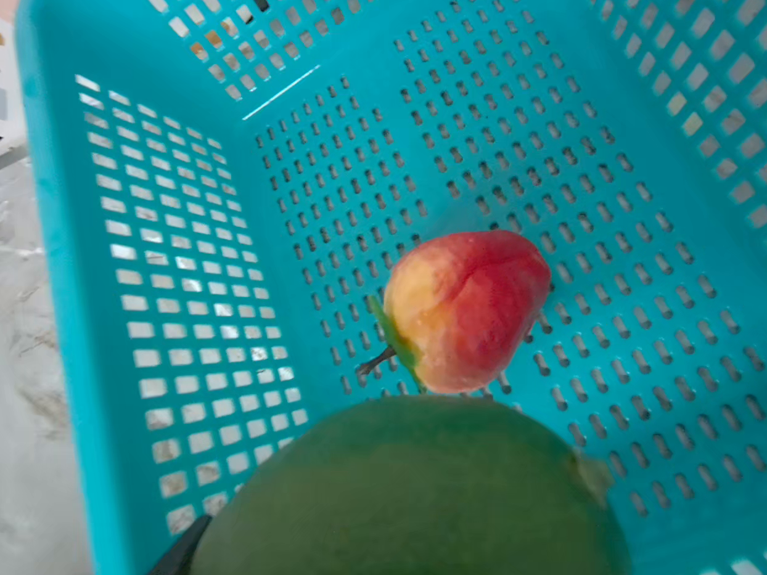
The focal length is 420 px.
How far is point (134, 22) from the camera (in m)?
0.20
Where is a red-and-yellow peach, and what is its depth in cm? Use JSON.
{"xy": [467, 312], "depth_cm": 15.0}
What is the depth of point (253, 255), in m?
0.23
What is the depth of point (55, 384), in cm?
28.3
